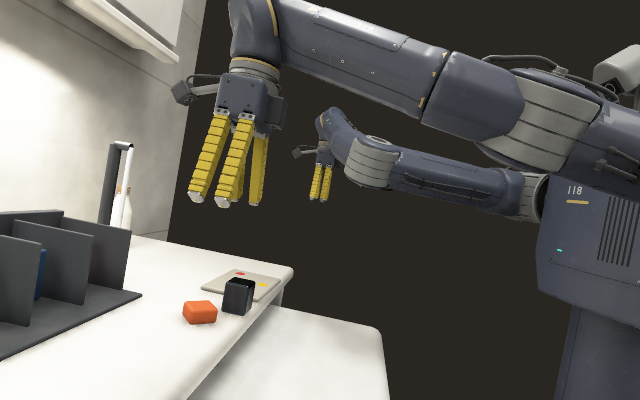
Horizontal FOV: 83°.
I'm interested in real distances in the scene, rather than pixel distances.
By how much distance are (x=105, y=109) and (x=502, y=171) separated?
1151 mm

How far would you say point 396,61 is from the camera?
15.22 inches

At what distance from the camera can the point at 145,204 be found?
55.97 inches

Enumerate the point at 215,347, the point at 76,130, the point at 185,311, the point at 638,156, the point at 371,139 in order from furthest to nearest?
the point at 76,130, the point at 371,139, the point at 185,311, the point at 215,347, the point at 638,156

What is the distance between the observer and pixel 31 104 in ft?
2.891

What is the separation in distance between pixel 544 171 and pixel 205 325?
567 millimetres

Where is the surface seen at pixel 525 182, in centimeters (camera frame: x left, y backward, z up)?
(-50.4, -88.8, 4.3)

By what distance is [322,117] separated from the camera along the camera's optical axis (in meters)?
1.086

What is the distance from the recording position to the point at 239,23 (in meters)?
0.439

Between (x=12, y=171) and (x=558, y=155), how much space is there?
1.098m

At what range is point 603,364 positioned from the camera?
2.215 feet

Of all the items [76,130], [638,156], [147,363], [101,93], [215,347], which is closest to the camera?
[638,156]

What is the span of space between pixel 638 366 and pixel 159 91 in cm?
156.4

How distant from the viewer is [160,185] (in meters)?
1.502

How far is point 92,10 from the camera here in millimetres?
849

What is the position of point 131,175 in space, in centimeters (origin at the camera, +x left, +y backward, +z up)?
(68.0, -130.5, 8.8)

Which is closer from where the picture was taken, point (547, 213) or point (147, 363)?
point (147, 363)

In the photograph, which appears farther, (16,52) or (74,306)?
(16,52)

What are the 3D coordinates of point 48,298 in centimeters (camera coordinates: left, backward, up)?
(46.1, -61.4, -16.7)

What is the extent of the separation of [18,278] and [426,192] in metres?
0.746

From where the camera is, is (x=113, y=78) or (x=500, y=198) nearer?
(x=500, y=198)

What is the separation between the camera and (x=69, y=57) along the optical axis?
96.3 cm

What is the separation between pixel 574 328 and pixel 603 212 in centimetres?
24.4
